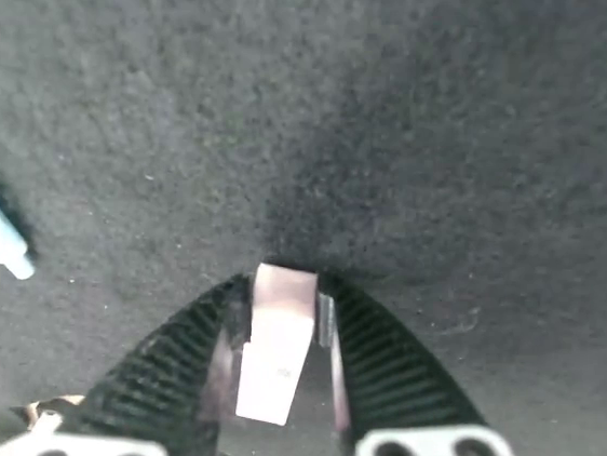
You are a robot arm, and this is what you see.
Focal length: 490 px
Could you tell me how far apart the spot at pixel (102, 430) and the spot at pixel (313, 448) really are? 0.136 meters
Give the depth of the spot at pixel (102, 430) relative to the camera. 0.082 meters
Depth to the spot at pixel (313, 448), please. 0.200 meters
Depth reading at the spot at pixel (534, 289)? 0.111 meters
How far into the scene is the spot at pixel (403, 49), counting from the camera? 0.080 meters
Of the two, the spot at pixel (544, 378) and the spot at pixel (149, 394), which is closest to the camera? the spot at pixel (149, 394)
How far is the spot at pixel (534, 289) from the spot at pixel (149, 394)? 0.084 meters
